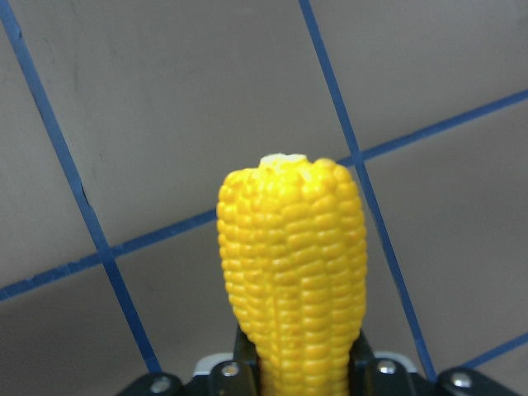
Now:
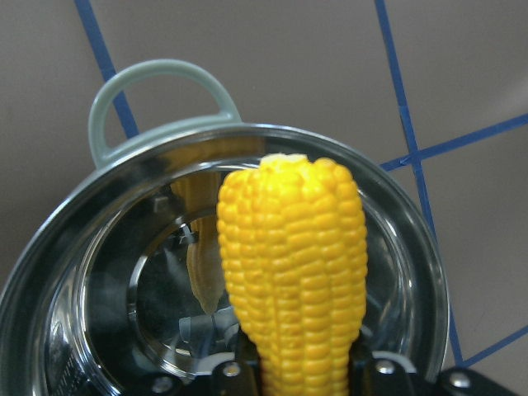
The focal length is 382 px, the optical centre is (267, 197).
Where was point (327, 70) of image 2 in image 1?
hidden
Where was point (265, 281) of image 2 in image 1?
moved
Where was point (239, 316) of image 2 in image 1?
moved
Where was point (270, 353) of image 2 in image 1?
moved
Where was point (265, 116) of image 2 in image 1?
hidden
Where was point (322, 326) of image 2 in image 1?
moved
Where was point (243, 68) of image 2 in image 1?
hidden
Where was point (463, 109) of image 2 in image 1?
[480, 332]
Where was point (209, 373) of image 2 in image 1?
on the gripper
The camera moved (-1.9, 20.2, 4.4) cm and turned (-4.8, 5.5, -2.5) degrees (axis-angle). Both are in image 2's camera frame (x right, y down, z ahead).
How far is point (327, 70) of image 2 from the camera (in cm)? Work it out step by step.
In image 1: hidden, so can't triangulate
Depth by eye: about 33.1 cm
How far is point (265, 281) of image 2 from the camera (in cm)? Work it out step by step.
In image 1: it moved, so can't triangulate
Depth by eye: about 12.0 cm
